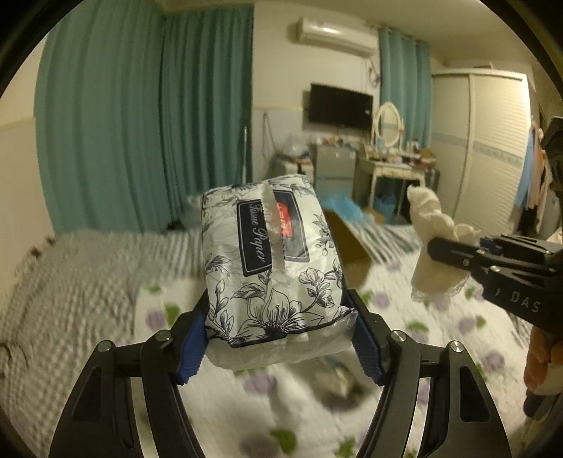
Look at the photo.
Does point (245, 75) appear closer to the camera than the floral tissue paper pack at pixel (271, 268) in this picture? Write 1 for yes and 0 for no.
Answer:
0
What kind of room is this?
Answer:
A bedroom
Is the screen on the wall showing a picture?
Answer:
No, it's dark.
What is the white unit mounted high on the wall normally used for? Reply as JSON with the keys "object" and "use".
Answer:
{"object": "air conditioner", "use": "cooling the air in a room"}
